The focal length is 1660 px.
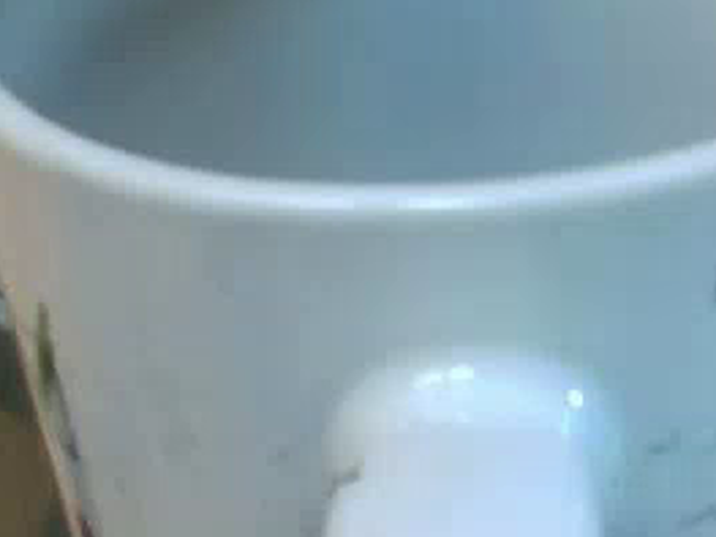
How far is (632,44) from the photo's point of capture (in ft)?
0.56

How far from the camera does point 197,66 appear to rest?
6.50 inches

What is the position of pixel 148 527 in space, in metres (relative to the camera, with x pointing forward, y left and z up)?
(0.128, 0.016, -0.020)

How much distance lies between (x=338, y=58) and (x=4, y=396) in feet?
0.39

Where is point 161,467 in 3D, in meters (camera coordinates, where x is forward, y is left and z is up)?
(0.123, 0.015, -0.015)

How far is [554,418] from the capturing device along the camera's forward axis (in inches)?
4.20

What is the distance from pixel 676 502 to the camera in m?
0.12

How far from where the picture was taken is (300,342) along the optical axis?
4.25 inches

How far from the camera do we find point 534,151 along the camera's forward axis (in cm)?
17.5

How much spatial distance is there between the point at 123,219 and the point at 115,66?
0.05 m

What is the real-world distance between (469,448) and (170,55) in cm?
7.2

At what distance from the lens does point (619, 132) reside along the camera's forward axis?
6.73 inches

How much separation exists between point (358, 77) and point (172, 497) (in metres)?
0.06

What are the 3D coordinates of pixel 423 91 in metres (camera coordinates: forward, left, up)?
(0.173, -0.007, 0.018)

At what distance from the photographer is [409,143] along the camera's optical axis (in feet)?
0.57

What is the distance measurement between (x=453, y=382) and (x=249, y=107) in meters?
0.07

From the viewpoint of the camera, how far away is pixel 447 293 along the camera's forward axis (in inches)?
4.08
